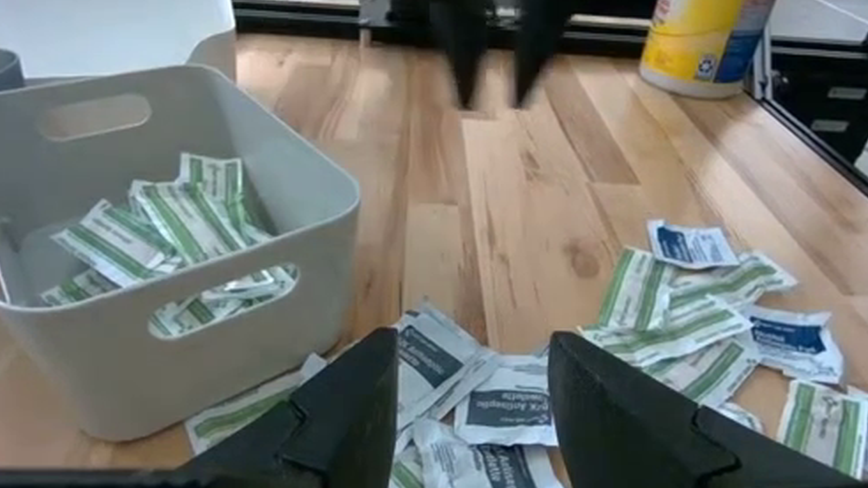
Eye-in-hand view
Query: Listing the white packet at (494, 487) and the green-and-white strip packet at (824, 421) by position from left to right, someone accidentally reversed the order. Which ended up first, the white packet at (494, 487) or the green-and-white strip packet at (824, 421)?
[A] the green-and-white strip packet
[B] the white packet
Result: A
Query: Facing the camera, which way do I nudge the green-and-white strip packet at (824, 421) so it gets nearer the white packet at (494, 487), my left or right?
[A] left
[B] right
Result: B
